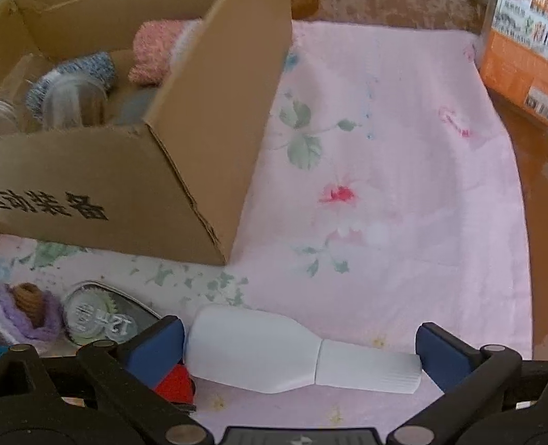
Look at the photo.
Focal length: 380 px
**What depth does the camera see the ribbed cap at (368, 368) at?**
~4.6 in

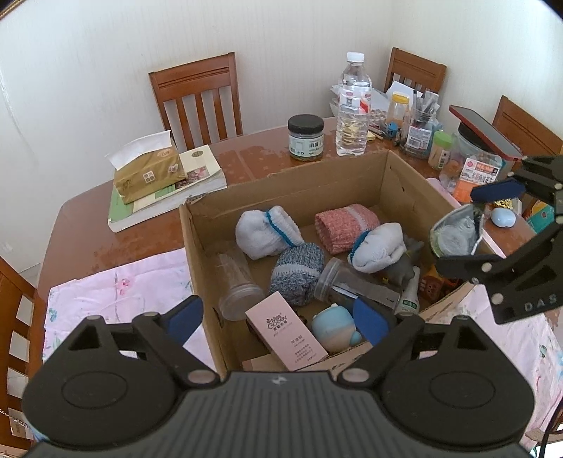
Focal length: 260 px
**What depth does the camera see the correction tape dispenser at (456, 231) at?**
~6.5 in

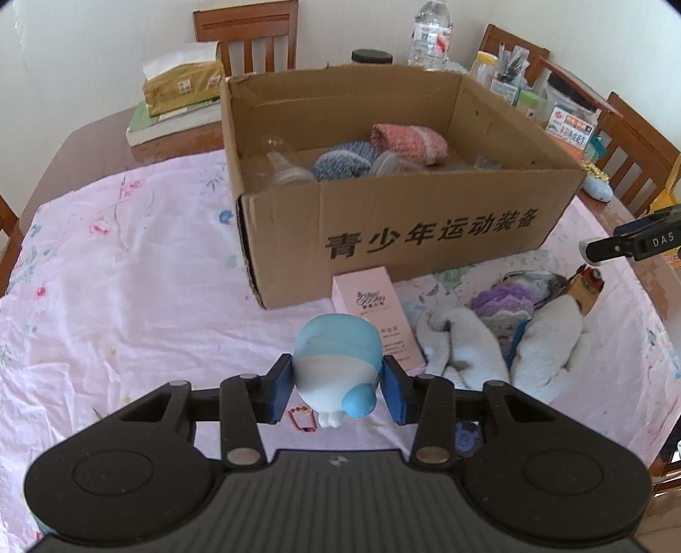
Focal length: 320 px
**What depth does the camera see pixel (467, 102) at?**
~13.3 in

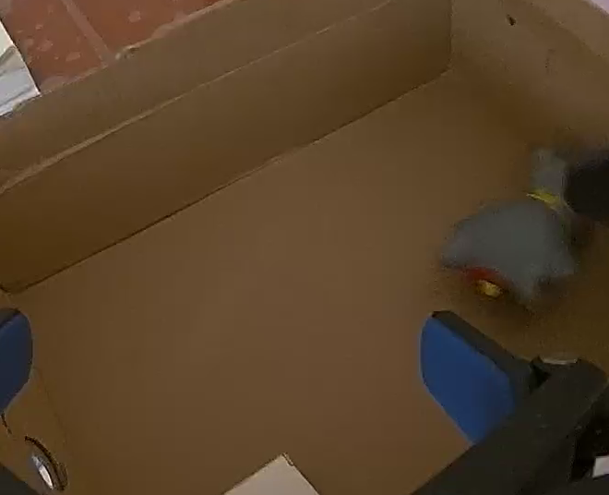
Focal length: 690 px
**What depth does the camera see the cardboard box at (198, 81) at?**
~12.1 in

